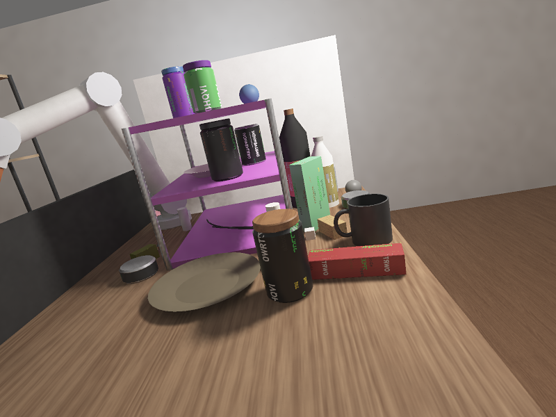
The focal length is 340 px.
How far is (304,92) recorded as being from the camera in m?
1.37

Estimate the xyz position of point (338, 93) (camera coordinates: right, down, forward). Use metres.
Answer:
(0.247, -0.467, 1.365)

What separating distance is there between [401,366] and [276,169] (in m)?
0.54

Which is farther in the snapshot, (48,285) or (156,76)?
(156,76)

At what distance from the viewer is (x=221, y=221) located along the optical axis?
3.515 feet

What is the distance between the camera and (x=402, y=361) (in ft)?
1.35

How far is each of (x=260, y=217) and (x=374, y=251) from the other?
219 millimetres

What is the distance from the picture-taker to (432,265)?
7.798ft

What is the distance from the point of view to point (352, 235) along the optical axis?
0.75m

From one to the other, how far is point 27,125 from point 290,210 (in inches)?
29.98

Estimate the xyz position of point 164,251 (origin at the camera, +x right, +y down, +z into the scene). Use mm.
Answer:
(-272, 102, 803)

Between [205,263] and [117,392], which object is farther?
[205,263]

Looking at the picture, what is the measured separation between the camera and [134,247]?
3.420ft

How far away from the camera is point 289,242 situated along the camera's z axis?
54.9cm

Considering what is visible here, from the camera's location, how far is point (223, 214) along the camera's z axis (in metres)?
1.14

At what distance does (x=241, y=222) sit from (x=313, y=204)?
0.847 feet

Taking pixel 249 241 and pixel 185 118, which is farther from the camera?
pixel 249 241
